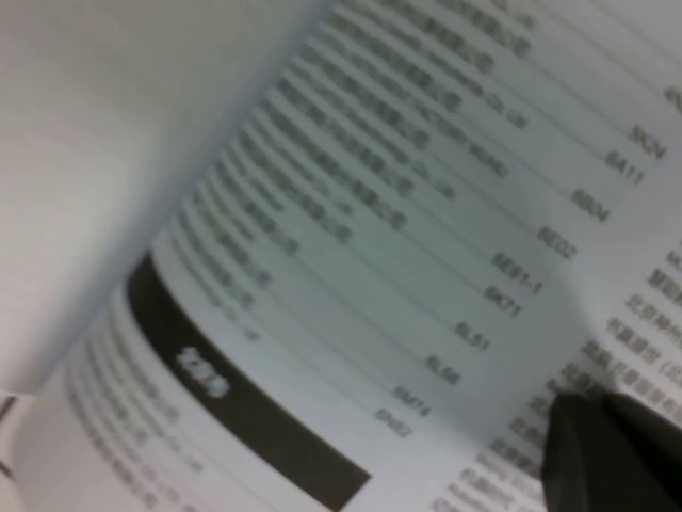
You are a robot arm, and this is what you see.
> Please report the distance between the lens and the spot at <167, 194>. (Unit: m)
It's roughly 0.177 metres from the lens.
